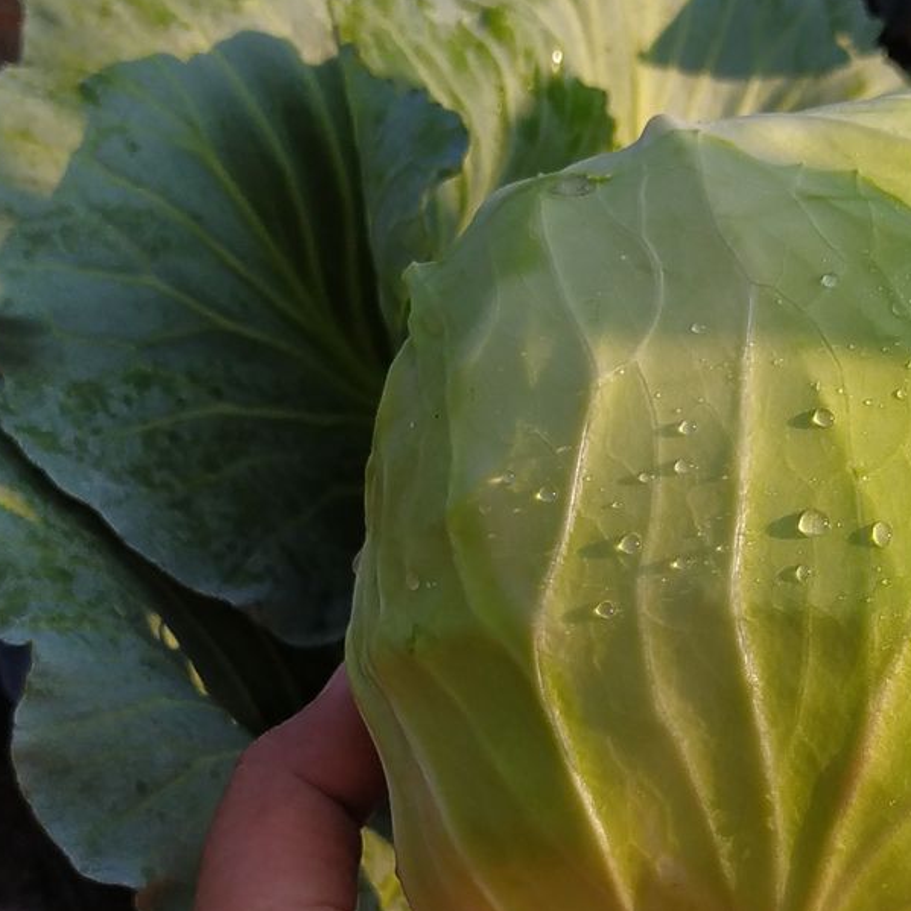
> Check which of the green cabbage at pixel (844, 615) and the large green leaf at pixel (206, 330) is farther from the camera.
the large green leaf
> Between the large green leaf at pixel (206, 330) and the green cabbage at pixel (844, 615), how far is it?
approx. 21.1 cm
